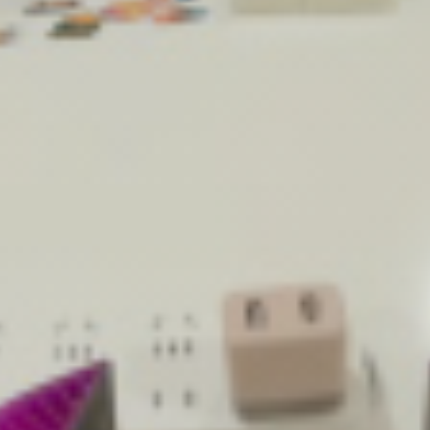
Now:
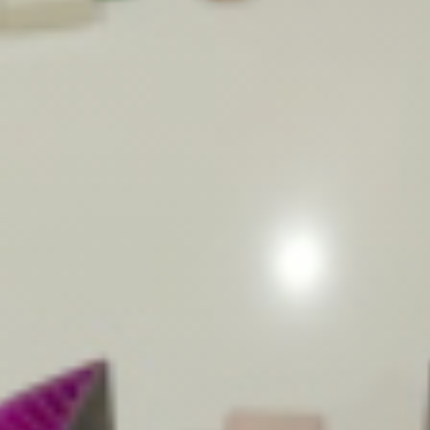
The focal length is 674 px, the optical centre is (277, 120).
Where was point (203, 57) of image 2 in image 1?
out of view
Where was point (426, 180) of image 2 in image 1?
out of view
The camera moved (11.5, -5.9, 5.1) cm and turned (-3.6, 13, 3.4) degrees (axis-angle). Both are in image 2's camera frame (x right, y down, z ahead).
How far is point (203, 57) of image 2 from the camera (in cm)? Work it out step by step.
Match in image 1: out of view, so can't triangulate
Depth ≈ 53.5 cm
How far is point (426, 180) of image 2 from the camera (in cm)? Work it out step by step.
Match in image 1: out of view, so can't triangulate
Depth ≈ 41.5 cm
